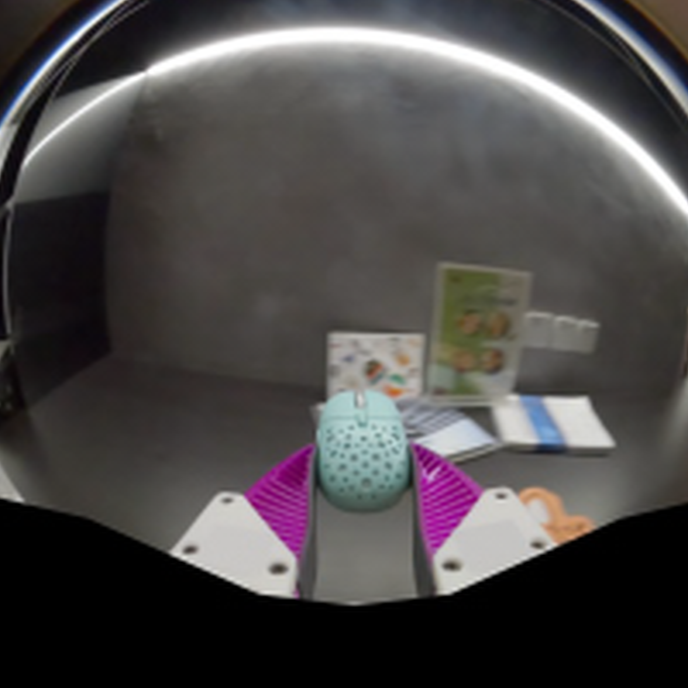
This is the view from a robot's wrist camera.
Would you say the spot at (173, 225) lies more than 1 m from where the camera is? Reply YES or NO. NO
What is the distance between the camera and the spot at (383, 177)? Report lengths in metres. No need to be exact. It's 0.58 m away.
i need the depth for the spot at (215, 280)
Report lengths in metres. No need to be exact. Estimated at 0.66 m.
Distance of the spot at (218, 256) from the lens? Report lengths in metres. No need to be exact. About 0.64 m from the camera.
